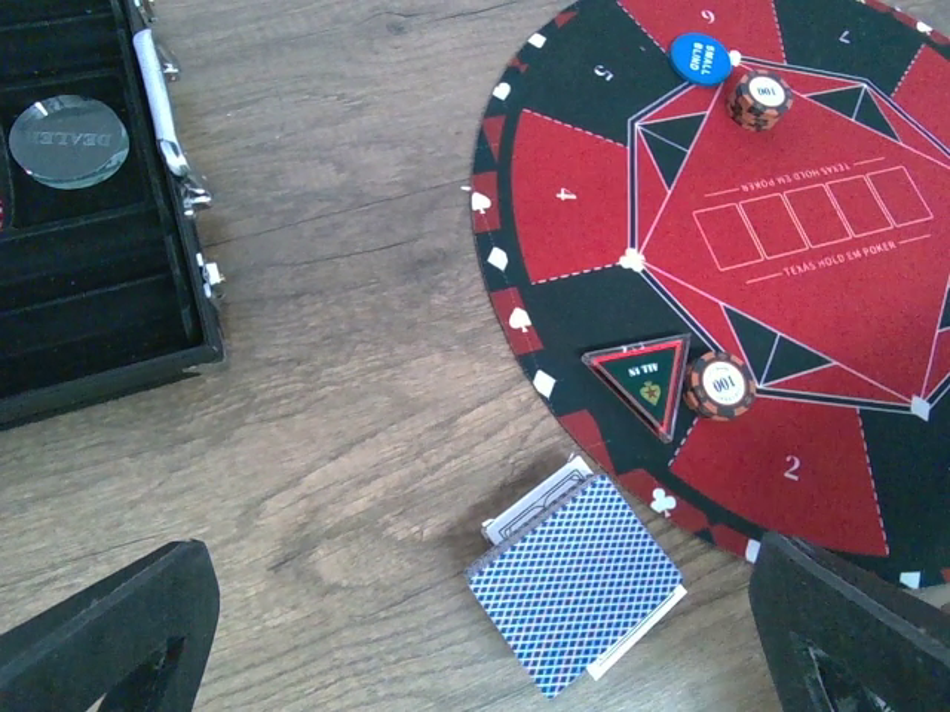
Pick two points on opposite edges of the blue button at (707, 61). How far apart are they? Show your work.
Physical size ≈ 4.8 cm
Endpoints: (672, 49), (731, 69)
Apparent size = √((731 - 672)² + (69 - 49)²) = 62 px
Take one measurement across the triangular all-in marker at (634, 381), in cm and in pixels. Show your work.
Physical size ≈ 5.1 cm
Endpoints: (597, 375), (680, 389)
Apparent size = √((680 - 597)² + (389 - 375)²) = 84 px
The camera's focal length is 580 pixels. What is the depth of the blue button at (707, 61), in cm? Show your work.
Distance = focal length · physical size / apparent size = 580 · 4.8 / 62 = 44.9 cm
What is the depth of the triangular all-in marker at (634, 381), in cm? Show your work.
Distance = focal length · physical size / apparent size = 580 · 5.1 / 84 = 35.2 cm
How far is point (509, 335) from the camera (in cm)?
34.8
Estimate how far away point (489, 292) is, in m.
0.356
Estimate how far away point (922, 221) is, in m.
0.419
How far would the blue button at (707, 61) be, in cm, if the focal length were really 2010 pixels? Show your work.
Distance = focal length · physical size / apparent size = 2010 · 4.8 / 62 = 155.6 cm
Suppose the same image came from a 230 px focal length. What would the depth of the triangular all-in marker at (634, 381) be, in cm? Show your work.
Distance = focal length · physical size / apparent size = 230 · 5.1 / 84 = 14.0 cm
